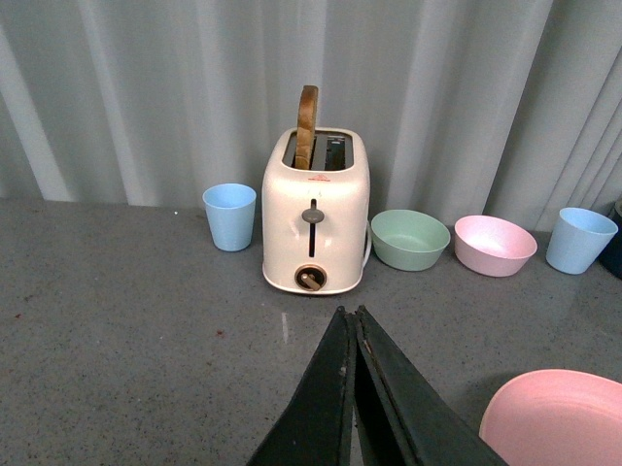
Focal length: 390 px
Input: How far off is the spot at (353, 329) from whoever took this picture? Round it.
Output: roughly 9 cm
Input: Say which is nearer to the lens: the spot at (388, 315) or the spot at (518, 401).
Output: the spot at (518, 401)
Input: Measure the spot at (114, 273) to the spot at (317, 324), straight line. Round it.
Output: roughly 30 cm
Input: The spot at (584, 23) and the spot at (535, 30): distance? Round it.
Output: roughly 7 cm
